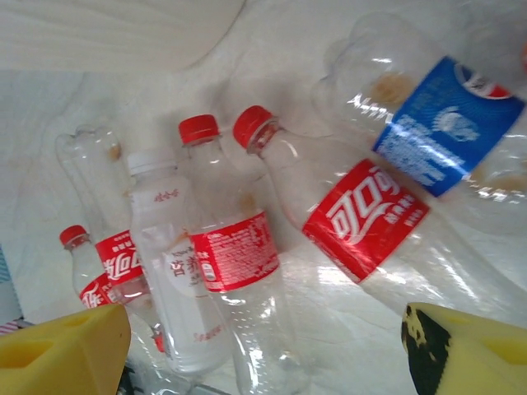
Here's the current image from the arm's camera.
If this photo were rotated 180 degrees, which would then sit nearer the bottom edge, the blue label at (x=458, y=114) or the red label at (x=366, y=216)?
the blue label

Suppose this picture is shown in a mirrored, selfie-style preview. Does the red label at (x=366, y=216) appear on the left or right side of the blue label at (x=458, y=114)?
right

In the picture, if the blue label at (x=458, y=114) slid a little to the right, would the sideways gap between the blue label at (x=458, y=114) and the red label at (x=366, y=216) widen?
yes

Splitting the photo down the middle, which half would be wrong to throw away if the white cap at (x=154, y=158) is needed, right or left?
left

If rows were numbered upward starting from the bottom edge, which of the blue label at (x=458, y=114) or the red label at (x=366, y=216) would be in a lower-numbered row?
the red label

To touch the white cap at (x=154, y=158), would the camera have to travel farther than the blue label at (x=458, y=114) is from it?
yes

